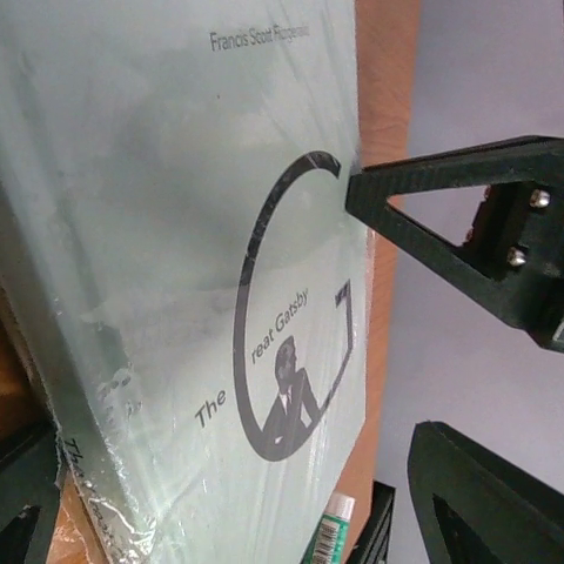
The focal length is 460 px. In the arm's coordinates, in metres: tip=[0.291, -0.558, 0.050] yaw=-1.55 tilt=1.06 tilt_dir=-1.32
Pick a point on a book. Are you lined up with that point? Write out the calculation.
Book: pixel (155, 235)
Spot straight below the gripper: (177, 430)
Offset right in the picture ~ -0.003 m
Offset up in the picture ~ 0.044 m
Picture right, in the arm's axes = (cos(yaw), sin(yaw)) = (cos(-1.55), sin(-1.55)) = (0.021, -1.000)
Picture up, in the arm's axes = (-sin(yaw), cos(yaw)) = (1.000, 0.021)
Move = offset right * picture right + offset up * picture up = -0.003 * (0.021, -1.000) + 0.044 * (1.000, 0.021) = (0.044, 0.004) m
New position = tip + move = (0.291, -0.558) + (0.044, 0.004) = (0.335, -0.554) m
Length of the move = sqrt(0.044**2 + 0.004**2) = 0.044 m
Lined up (within 0.02 m)? 0.044 >= 0.02, so no
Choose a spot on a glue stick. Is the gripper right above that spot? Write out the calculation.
Glue stick: pixel (334, 526)
Spot straight below the gripper: (177, 430)
Offset right in the picture ~ 0.137 m
Offset up in the picture ~ -0.130 m
Picture right, in the arm's axes = (cos(yaw), sin(yaw)) = (cos(-1.55), sin(-1.55)) = (0.021, -1.000)
Picture up, in the arm's axes = (-sin(yaw), cos(yaw)) = (1.000, 0.021)
Move = offset right * picture right + offset up * picture up = 0.137 * (0.021, -1.000) + (-0.130) * (1.000, 0.021) = (-0.127, -0.140) m
New position = tip + move = (0.291, -0.558) + (-0.127, -0.140) = (0.164, -0.698) m
Length of the move = sqrt((-0.127)**2 + (-0.140)**2) = 0.189 m
Lined up (within 0.02 m)? 0.189 >= 0.02, so no
